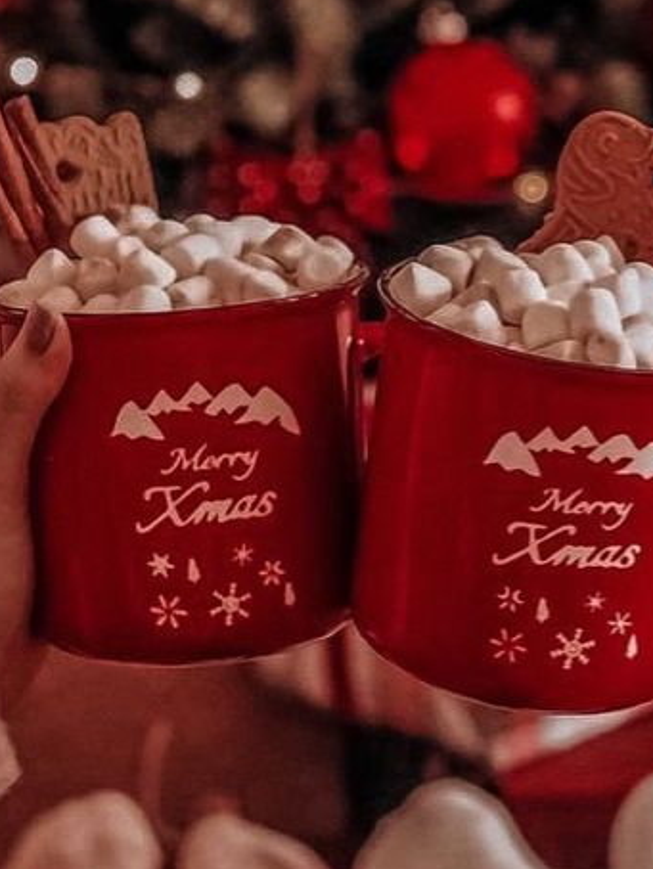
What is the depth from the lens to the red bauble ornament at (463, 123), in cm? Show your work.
Edges: (466, 38), (465, 207)
True size across the view ≈ 14.9 cm
Size in pixels = √((466 − 465)² + (207 − 38)²) = 169 px
Focal length ≈ 1890 px
Depth = focal length × true size ÷ size in pixels = 1890 × 14.9 ÷ 169 = 166.6 cm
